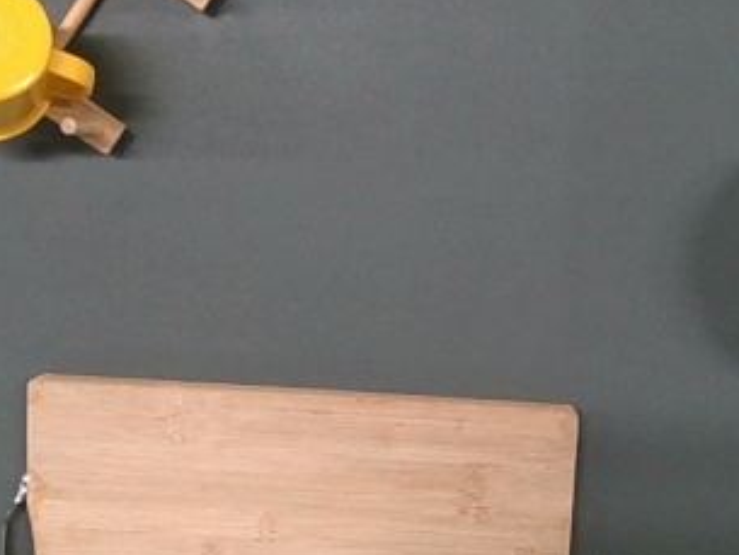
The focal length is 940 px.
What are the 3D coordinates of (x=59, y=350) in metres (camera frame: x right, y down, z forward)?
(-0.190, 0.044, 0.578)

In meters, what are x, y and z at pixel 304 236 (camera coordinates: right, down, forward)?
(-0.039, -0.025, 0.561)

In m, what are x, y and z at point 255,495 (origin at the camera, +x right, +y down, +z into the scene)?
(-0.068, 0.131, 0.566)

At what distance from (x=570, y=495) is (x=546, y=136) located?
211 millimetres

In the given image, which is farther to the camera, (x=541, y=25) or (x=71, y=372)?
(x=71, y=372)

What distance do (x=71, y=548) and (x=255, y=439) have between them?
13.5 centimetres

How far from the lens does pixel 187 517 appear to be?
22.50 inches

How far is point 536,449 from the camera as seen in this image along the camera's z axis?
549 mm

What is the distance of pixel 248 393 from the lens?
0.562 meters

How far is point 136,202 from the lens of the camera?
56.6 cm

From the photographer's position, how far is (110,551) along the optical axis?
1.893 ft

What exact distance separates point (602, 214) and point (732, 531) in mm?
207

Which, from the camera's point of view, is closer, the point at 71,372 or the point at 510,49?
the point at 510,49

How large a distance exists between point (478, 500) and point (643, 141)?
231mm

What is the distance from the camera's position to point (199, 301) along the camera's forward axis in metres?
0.569

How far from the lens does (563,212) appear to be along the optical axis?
549 millimetres

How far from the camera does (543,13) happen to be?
539mm

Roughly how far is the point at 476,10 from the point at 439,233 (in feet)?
0.429

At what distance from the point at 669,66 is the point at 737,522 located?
273 mm

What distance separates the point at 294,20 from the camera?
0.549 m
